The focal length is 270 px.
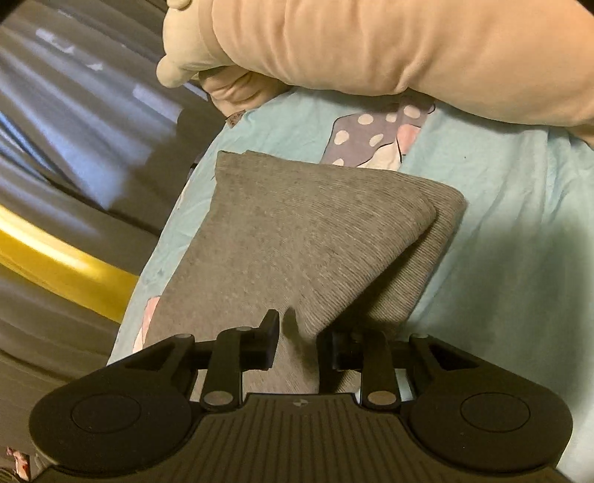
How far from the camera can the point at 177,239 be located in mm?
421

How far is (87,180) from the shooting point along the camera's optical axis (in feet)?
3.028

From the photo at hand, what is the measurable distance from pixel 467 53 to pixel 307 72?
13.4 centimetres

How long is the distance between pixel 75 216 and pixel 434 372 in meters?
1.289

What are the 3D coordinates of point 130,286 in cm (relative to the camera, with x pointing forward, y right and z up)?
(110.4, -76.5, -17.5)

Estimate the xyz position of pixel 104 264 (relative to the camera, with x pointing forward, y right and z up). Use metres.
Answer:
(1.015, -0.846, -0.072)

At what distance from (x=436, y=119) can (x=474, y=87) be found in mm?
58

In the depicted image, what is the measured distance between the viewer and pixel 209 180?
1.350 ft

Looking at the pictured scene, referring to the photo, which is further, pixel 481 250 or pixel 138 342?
pixel 138 342

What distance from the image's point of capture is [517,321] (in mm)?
101

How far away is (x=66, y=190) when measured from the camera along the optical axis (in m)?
0.869

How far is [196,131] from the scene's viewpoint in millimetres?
1152

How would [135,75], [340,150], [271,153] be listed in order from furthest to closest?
[135,75] → [271,153] → [340,150]

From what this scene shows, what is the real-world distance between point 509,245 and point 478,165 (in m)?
0.060

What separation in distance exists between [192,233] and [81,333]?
3.894 feet

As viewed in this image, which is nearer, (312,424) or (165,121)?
(312,424)

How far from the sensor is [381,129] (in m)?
0.214

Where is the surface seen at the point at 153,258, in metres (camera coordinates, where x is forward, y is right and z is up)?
(0.507, -0.288, -0.021)

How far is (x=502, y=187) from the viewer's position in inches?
5.21

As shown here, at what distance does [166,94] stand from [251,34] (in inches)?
43.83

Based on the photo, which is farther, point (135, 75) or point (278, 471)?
point (135, 75)

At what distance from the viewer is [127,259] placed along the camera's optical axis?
1.070 meters

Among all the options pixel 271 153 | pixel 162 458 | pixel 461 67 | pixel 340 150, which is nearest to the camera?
pixel 162 458
